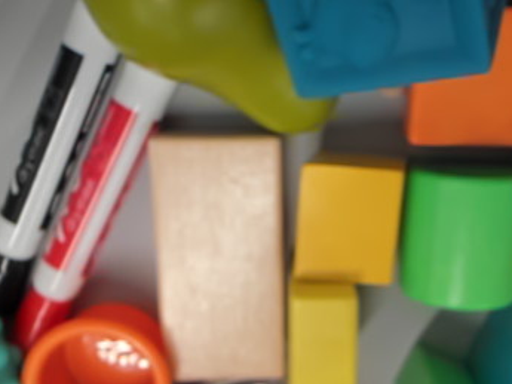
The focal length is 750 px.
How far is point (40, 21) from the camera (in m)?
0.259
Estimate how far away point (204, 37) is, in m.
0.210
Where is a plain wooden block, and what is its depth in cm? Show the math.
Position in the image: (217, 183)
Edges: (215, 137), (221, 378)
Apparent size = √((221 − 215)² + (378 − 137)²) = 241 px
True size ≈ 8.8 cm
Distance from the camera = focal length × true size / apparent size = 750 × 8.8 / 241 = 27.4 cm
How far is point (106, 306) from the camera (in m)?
0.281
